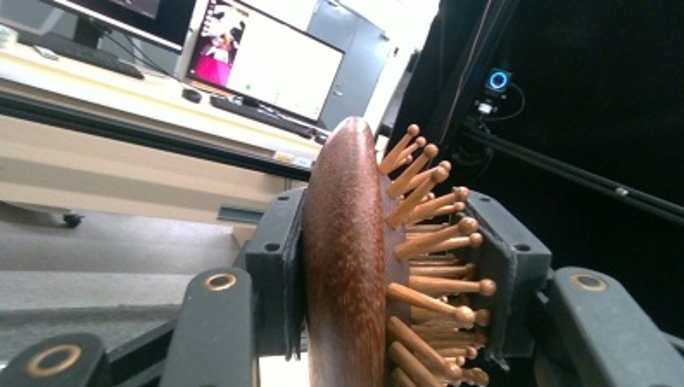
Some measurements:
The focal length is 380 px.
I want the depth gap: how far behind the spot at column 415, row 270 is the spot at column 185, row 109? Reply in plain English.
The spot at column 185, row 109 is farther by 43.9 inches.
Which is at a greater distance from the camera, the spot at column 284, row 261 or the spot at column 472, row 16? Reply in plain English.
The spot at column 472, row 16 is further away.
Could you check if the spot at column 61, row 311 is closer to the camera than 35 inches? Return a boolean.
false
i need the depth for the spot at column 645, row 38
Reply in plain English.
41.3 inches, roughly.
